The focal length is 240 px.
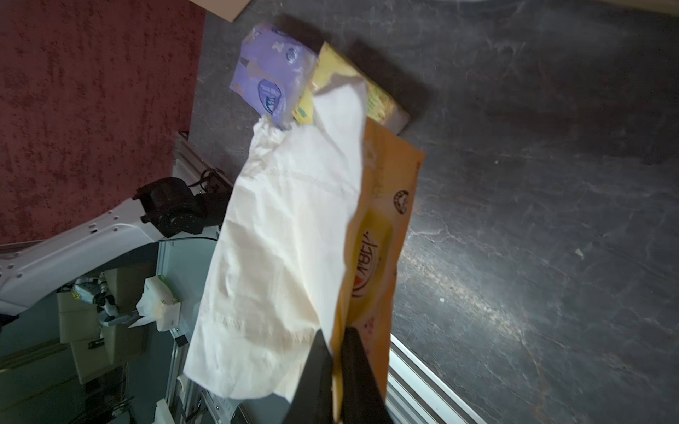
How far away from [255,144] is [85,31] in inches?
24.51

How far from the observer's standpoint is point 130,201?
1.238 feet

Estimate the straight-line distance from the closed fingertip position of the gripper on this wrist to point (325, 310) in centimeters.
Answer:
2.1

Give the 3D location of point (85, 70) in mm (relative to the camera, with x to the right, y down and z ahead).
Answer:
(-508, -259, 482)

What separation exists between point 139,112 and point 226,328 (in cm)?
68.7

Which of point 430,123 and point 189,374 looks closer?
point 189,374

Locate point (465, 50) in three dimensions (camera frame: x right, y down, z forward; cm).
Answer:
(13.0, -14.7, 23.8)

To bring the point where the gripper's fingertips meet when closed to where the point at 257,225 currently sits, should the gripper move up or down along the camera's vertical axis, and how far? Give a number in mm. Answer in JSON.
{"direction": "up", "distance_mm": 43}

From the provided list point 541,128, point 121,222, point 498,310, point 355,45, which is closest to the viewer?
point 541,128

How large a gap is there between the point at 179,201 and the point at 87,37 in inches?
15.21

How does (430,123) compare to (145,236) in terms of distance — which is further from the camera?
(145,236)

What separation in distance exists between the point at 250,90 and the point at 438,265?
33.5cm

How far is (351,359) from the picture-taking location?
2.93 inches

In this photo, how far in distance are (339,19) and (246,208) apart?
0.318 metres

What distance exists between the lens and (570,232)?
0.664ft

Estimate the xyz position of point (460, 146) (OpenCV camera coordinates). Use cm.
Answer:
(13.0, -5.9, 24.7)

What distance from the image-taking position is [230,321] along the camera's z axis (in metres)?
0.107

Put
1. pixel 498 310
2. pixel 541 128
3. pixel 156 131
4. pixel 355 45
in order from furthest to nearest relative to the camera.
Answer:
pixel 156 131
pixel 355 45
pixel 498 310
pixel 541 128

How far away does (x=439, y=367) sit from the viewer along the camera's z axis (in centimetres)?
27.6

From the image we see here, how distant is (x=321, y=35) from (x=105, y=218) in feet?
1.330

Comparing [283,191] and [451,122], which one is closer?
[283,191]

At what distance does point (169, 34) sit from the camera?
1.800ft

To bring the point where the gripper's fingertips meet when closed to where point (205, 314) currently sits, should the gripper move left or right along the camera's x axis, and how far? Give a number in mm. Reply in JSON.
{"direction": "left", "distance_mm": 62}

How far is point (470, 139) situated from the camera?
0.241 meters

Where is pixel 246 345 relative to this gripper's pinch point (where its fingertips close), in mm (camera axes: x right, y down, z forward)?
(-39, 5, 7)

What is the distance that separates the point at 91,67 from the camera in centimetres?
48.6

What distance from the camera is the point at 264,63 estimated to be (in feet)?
1.047
